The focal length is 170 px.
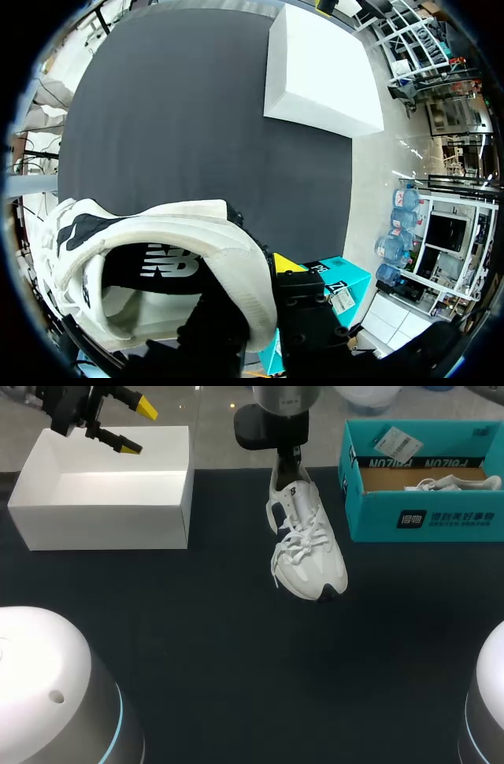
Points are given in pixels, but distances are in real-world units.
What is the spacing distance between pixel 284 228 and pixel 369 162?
166.2cm

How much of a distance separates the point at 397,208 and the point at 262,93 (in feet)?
7.76

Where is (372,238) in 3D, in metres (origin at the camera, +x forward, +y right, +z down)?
(1.697, 1.364, 0.556)

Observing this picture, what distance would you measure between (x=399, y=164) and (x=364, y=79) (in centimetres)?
230.8

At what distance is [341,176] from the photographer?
18.62 inches

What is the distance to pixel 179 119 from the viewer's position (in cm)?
32.1

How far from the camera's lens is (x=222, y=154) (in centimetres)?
36.2

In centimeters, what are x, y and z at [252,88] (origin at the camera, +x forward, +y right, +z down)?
(36.7, -3.0, -27.3)

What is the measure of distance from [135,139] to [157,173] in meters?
0.11

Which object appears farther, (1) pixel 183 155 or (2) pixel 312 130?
(2) pixel 312 130

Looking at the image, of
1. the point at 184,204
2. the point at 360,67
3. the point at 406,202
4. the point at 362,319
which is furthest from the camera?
the point at 362,319

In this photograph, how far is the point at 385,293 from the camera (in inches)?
72.31

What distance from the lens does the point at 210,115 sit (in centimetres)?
34.4

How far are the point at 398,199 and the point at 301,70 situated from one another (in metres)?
2.30

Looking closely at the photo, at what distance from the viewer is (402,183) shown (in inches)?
71.95

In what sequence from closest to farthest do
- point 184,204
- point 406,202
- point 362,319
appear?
point 184,204, point 406,202, point 362,319

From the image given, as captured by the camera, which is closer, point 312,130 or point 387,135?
point 312,130

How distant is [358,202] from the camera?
1.53m

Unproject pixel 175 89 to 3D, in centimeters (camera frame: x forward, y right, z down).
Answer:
(30.8, -21.8, -25.9)

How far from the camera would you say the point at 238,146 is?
37.1 centimetres

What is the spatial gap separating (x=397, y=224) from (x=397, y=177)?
0.67 metres

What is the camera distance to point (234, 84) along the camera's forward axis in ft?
1.15

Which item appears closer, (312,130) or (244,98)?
(244,98)
